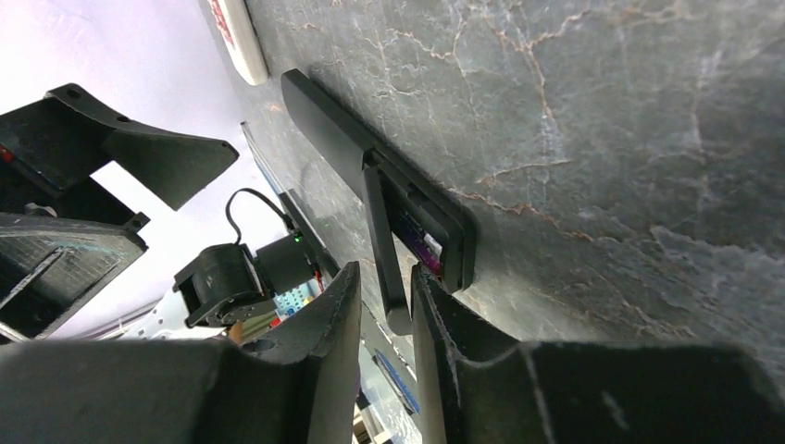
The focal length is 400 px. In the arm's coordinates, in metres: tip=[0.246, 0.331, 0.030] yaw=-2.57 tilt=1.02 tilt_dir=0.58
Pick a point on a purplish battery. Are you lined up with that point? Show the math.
Purplish battery: at (427, 242)
Going straight down, the gripper lands at: (411, 255)
Offset right in the picture ≈ 0.008 m
Offset up in the picture ≈ 0.015 m
Picture right, in the arm's axes = (cos(yaw), sin(yaw)) = (cos(-2.57), sin(-2.57)) = (-0.841, -0.541)
Picture up, in the arm's axes = (-sin(yaw), cos(yaw)) = (0.541, -0.841)
Move = offset right * picture right + offset up * picture up = 0.008 * (-0.841, -0.541) + 0.015 * (0.541, -0.841) = (0.001, -0.017) m
Goal = tip + move = (0.246, 0.331) + (0.001, -0.017) = (0.247, 0.314) m
Length of the move = sqrt(0.001^2 + (-0.017)^2) = 0.017 m
Lined up (within 0.02 m)? 0.017 < 0.02, so yes
